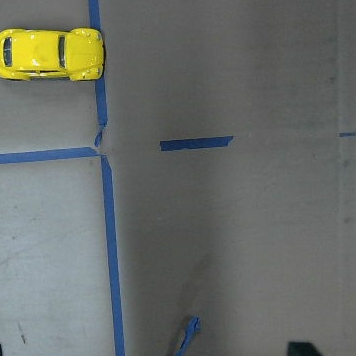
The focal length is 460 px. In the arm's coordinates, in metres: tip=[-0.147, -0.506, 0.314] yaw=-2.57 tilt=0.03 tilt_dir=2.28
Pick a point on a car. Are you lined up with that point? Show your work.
Car: pixel (35, 54)
Spot straight below the gripper: (122, 194)
Offset right in the picture ≈ -0.081 m
Offset up in the picture ≈ 0.137 m
Picture right, in the arm's axes = (cos(yaw), sin(yaw)) = (cos(-2.57), sin(-2.57)) = (-0.841, -0.541)
Picture up, in the arm's axes = (-sin(yaw), cos(yaw)) = (0.541, -0.841)
Move = offset right · picture right + offset up · picture up = -0.081 · (-0.841, -0.541) + 0.137 · (0.541, -0.841) = (0.142, -0.071) m
Target = tip + move = (-0.147, -0.506) + (0.142, -0.071) = (-0.005, -0.577) m
Distance to move = √(0.142² + (-0.071)²) = 0.159 m
Lined up (within 0.02 m)? 0.159 ≥ 0.02, so no
